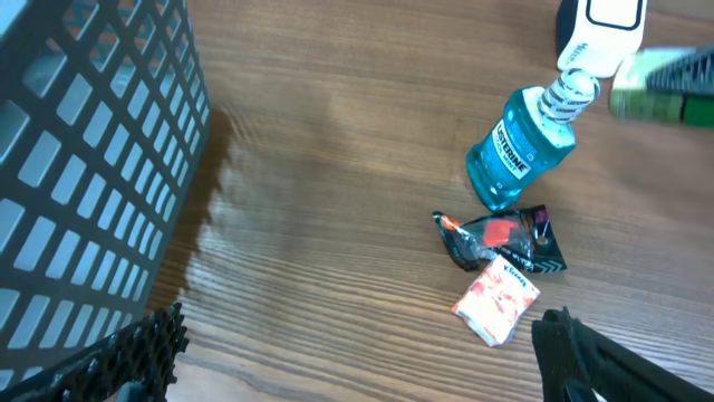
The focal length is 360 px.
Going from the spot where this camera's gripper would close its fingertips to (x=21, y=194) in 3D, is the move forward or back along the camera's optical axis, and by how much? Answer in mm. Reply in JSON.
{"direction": "forward", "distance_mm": 71}

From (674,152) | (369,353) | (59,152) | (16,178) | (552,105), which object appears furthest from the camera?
(674,152)

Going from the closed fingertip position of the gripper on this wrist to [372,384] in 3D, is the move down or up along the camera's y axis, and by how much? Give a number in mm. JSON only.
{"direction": "down", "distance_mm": 137}

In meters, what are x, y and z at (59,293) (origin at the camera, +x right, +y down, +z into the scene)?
(-0.172, 0.052, 0.206)

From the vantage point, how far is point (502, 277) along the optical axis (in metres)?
0.35

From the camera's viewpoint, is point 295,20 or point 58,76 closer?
point 58,76

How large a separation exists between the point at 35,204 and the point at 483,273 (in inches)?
13.59

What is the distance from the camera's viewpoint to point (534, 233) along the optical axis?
0.39 m

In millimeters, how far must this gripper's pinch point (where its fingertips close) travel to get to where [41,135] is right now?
181

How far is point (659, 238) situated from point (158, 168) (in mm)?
538

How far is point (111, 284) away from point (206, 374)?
0.13m

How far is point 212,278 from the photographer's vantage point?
365 millimetres

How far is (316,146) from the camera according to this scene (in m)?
0.43

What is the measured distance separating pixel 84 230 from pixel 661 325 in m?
0.53

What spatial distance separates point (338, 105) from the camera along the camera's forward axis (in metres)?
0.46

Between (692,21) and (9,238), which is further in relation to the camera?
(692,21)

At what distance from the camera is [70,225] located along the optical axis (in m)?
0.20

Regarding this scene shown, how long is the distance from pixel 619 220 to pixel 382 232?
287mm

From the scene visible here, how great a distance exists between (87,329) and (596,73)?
2.096ft

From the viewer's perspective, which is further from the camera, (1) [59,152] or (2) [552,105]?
(2) [552,105]

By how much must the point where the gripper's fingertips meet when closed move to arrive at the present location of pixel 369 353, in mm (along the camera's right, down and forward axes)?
(12, 112, 254)

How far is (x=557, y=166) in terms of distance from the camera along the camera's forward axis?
1.470 ft

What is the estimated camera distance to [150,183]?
285 millimetres

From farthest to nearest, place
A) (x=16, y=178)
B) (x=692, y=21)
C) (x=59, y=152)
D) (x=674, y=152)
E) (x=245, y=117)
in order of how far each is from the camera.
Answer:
(x=692, y=21), (x=674, y=152), (x=245, y=117), (x=59, y=152), (x=16, y=178)

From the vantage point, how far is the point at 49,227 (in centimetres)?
18.7

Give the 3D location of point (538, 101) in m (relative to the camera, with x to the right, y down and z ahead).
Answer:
(0.154, -0.087, 0.308)

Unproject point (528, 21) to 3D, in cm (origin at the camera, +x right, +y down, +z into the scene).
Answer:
(26.0, -27.6, 54.8)
